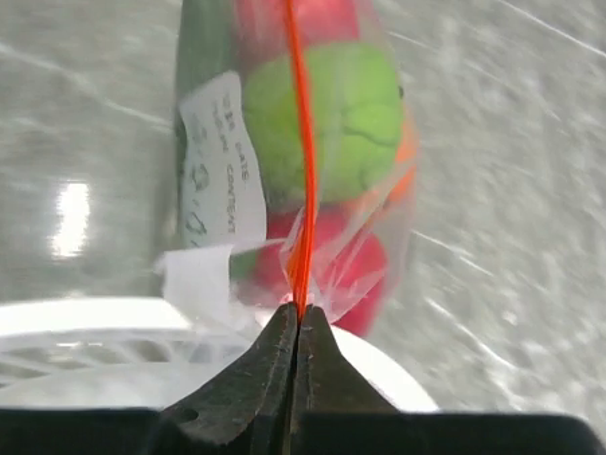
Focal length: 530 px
Give me the depth of pixel (97, 22). Answer: 393 millimetres
Given 210 millimetres, is pixel (8, 298) nearer the camera than that? Yes or no? Answer: no
What's the camera's distance to pixel (415, 454)? Answer: 31 millimetres
Q: distance between pixel (97, 22) and pixel (461, 397)? Answer: 377 millimetres
Estimate how far from the lens pixel (62, 43) is. Answer: 384 millimetres
